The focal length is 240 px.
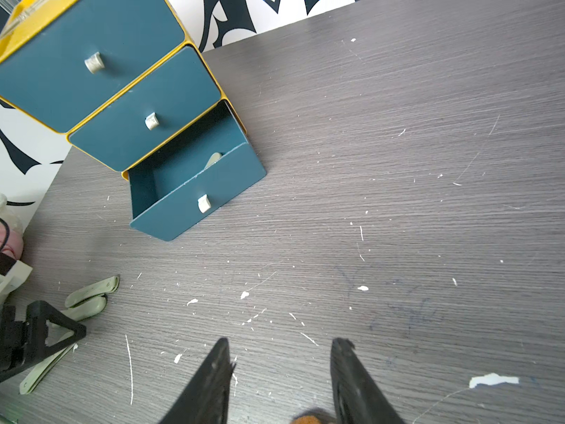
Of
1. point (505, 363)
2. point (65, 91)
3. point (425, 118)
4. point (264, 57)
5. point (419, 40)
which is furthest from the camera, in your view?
point (264, 57)

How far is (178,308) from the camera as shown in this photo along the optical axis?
31.6 cm

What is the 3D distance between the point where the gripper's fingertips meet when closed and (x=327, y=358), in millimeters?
162

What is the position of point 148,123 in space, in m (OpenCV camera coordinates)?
(-0.168, -0.103, 0.301)

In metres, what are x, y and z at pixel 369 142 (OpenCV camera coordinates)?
(0.114, -0.085, 0.310)

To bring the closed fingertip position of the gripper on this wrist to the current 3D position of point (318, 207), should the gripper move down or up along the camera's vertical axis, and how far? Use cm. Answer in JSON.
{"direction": "up", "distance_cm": 5.6}

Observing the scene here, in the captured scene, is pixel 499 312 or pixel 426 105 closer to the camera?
pixel 499 312

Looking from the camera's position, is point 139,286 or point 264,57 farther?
point 264,57

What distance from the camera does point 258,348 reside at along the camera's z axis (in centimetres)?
25.7

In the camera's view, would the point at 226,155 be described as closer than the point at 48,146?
Yes

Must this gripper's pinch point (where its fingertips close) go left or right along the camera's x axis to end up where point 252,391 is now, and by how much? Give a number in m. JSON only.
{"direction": "left", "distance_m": 0.033}

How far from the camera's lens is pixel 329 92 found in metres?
0.38

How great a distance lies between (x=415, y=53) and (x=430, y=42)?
2.5 cm

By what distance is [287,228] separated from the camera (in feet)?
1.00

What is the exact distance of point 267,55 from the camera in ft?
1.59

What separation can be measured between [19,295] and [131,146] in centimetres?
41.3

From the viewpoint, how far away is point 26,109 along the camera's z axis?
25.3cm

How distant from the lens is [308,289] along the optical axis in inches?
10.32

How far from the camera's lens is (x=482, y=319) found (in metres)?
0.20

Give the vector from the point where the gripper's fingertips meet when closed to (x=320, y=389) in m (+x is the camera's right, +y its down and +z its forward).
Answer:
(0.034, 0.104, 0.126)

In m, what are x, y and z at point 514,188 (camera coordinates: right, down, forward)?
(0.225, -0.021, 0.226)

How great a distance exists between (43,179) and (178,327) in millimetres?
615

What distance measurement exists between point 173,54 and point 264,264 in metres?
0.25

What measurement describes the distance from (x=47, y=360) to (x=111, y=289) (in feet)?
0.41

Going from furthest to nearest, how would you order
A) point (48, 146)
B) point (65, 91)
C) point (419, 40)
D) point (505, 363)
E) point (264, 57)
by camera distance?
1. point (48, 146)
2. point (264, 57)
3. point (419, 40)
4. point (65, 91)
5. point (505, 363)

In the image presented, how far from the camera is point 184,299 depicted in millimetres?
319

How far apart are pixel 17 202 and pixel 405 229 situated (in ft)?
2.72
